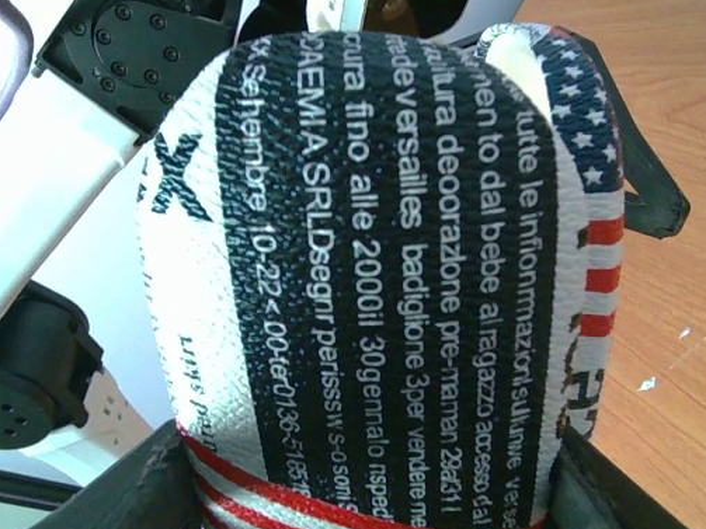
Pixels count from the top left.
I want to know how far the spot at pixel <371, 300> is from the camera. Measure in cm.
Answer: 6.2
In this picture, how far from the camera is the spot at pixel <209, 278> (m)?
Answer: 0.064
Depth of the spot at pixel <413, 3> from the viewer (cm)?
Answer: 16.2
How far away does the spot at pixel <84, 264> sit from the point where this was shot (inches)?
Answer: 28.0
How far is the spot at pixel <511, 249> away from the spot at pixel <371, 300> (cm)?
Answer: 1.7
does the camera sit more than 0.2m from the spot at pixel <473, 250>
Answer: No.
